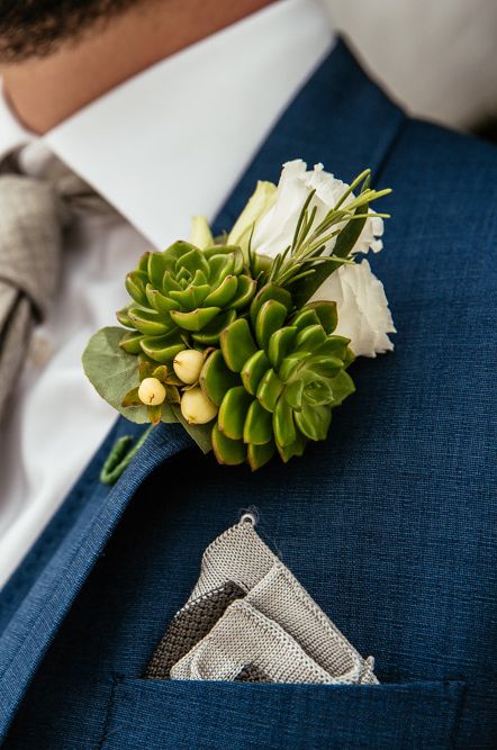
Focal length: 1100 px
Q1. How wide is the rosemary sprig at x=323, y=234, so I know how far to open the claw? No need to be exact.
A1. Approx. 2 cm

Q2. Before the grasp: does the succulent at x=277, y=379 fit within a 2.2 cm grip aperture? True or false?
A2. False

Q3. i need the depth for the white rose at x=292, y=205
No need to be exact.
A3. Approx. 30 cm

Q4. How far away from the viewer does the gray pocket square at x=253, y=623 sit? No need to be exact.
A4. Approx. 30 cm

